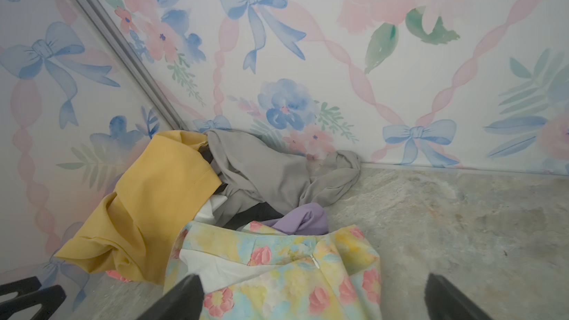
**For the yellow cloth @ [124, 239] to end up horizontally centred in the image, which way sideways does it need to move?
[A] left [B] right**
B

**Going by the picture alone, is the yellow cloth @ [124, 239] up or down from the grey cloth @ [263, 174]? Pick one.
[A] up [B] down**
B

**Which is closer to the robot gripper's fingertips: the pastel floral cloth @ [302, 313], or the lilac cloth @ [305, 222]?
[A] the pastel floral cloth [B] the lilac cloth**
A

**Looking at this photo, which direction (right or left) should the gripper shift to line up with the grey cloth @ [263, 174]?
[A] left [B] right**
A

